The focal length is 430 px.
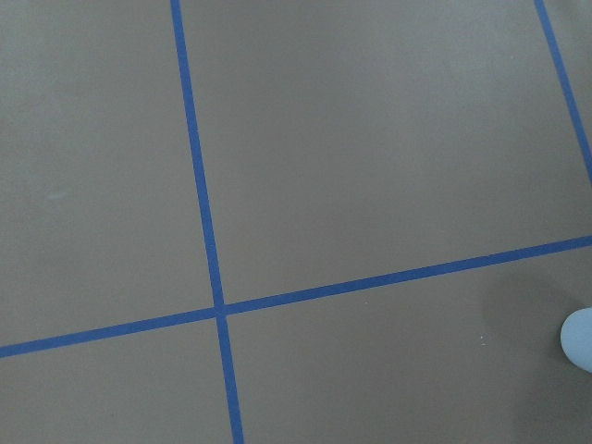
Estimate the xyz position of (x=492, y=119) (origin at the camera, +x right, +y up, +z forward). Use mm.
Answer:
(210, 111, 458)

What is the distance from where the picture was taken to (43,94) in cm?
45.4

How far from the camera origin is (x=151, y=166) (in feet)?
1.453

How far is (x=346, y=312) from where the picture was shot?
1.386 ft

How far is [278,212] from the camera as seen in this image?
0.437 meters

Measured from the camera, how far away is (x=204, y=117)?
45.3 cm

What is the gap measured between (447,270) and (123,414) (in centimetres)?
34.2

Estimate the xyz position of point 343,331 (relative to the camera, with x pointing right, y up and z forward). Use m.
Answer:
(0.046, -0.105, 0.419)

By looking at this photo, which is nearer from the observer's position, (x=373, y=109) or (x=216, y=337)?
(x=216, y=337)

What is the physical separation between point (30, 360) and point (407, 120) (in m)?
0.446

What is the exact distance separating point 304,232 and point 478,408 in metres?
0.237

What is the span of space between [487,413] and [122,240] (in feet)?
1.290

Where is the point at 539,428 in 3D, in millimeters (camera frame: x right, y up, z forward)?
(233, -196, 408)

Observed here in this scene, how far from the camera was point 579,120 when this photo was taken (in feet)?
1.510

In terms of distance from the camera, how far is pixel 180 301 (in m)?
0.421

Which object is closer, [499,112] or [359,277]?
[359,277]

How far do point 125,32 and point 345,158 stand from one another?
0.276 meters

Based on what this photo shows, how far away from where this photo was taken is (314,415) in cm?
40.6

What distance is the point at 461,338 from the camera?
42.0cm

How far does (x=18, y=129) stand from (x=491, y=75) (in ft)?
1.662
